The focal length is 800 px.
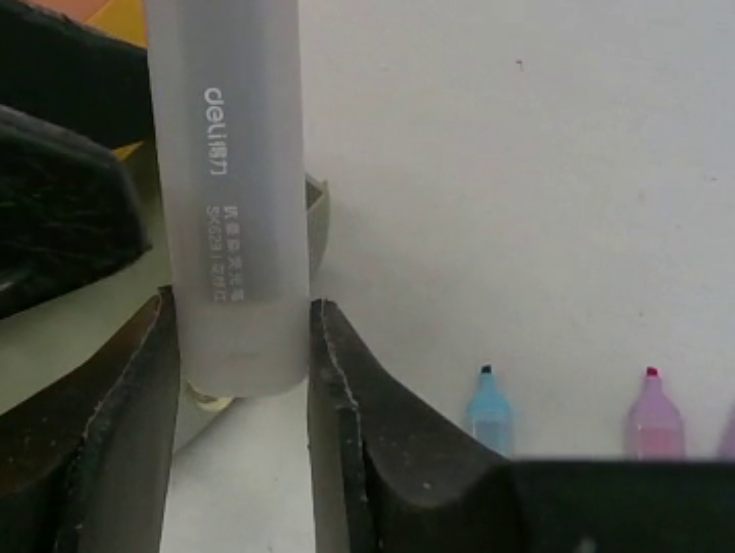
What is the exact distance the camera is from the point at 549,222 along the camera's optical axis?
0.456 m

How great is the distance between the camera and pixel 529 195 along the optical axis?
46.8cm

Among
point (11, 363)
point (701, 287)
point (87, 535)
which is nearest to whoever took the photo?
point (87, 535)

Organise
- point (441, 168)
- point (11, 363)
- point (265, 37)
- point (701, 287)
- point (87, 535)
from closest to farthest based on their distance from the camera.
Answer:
point (87, 535) < point (265, 37) < point (701, 287) < point (11, 363) < point (441, 168)

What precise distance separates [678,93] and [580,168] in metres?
0.074

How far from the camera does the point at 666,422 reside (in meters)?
0.378

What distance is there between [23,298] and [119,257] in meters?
0.011

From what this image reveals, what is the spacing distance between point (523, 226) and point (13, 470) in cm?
40.8

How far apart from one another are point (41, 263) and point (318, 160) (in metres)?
0.444

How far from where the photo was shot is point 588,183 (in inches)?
18.21

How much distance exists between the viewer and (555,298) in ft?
1.420

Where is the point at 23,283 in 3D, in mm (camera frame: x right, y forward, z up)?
(-37, 82, -1)

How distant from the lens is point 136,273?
491 mm

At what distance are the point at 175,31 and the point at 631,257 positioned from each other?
0.361m

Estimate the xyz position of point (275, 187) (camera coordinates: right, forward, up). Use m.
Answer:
(-0.015, 0.126, 0.014)

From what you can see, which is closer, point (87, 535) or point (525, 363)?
point (87, 535)

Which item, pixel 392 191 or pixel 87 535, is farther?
pixel 392 191

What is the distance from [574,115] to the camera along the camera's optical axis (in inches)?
19.19

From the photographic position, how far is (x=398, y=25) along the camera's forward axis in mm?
564

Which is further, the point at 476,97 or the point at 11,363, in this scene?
the point at 476,97

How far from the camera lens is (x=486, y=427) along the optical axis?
39.8 cm

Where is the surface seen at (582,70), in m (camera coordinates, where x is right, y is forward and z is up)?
(0.131, 0.503, 0.127)

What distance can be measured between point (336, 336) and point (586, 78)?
16.52 inches
